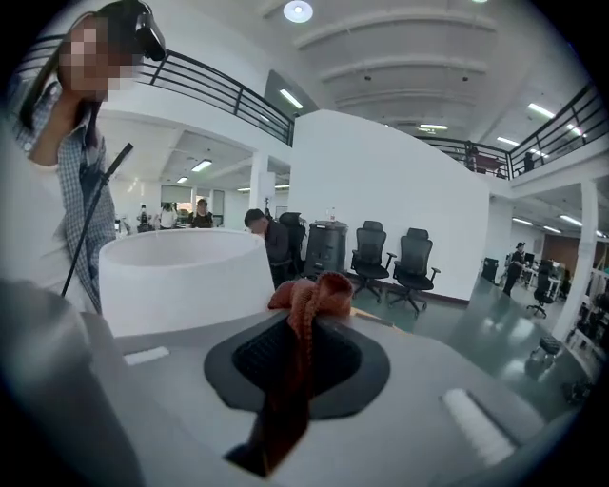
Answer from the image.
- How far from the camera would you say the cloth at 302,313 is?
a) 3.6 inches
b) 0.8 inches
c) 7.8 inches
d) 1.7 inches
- a
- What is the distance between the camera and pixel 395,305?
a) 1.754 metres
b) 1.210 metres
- a
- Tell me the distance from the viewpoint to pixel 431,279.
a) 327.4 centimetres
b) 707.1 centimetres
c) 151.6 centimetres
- c
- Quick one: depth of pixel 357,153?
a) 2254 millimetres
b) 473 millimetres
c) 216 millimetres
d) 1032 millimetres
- a
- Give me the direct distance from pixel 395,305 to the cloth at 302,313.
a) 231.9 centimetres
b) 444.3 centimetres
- a
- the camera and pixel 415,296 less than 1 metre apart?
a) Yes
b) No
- b
